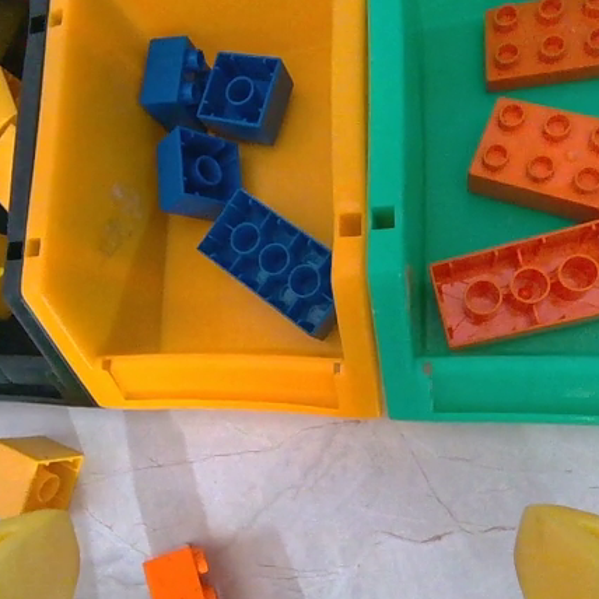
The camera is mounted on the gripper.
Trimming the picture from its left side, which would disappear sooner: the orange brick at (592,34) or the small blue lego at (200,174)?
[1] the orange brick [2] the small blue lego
[2]
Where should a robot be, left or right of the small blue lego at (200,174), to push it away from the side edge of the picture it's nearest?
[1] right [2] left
[2]
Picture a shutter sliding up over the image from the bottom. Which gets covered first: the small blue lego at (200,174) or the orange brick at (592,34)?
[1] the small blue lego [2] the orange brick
[1]
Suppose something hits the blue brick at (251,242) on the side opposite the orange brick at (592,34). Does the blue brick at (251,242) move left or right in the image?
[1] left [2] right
[2]
